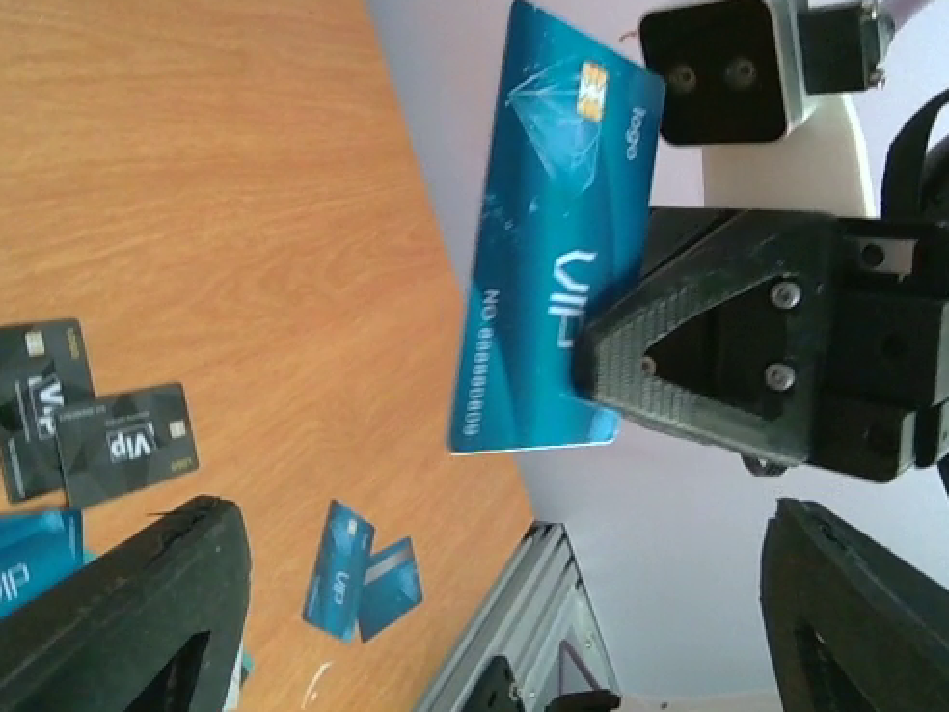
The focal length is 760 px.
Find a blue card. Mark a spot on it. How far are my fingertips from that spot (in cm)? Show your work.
Where the fingertips would meet: pixel (504, 537), depth ≈ 9.5 cm
Blue card: pixel (575, 126), depth ≈ 15.4 cm
Ahead = object depth − fingertip depth = 15.4 − 9.5 = 5.9 cm
Right of the fingertips ≈ 1.5 cm
Down from the fingertips ≈ -6.3 cm
Total distance = √(ahead² + right² + down²) = √(5.9² + 1.5² + (-6.3)²) = 8.8 cm
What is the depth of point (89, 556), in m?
0.378
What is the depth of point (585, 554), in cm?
88.4
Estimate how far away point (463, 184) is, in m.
0.815
